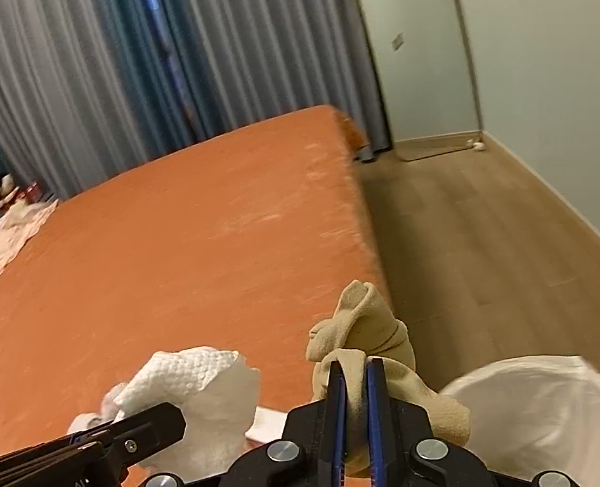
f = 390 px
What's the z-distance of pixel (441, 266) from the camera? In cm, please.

It's roughly 127.4cm from the lens.

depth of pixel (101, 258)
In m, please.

About 0.989m from the camera.

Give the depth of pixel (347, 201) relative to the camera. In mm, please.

Roughly 830mm.

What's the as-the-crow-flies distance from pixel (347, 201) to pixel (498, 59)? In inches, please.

They're about 48.9in apart.

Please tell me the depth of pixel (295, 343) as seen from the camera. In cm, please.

Depth: 52.1cm.

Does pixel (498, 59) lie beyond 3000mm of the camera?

No

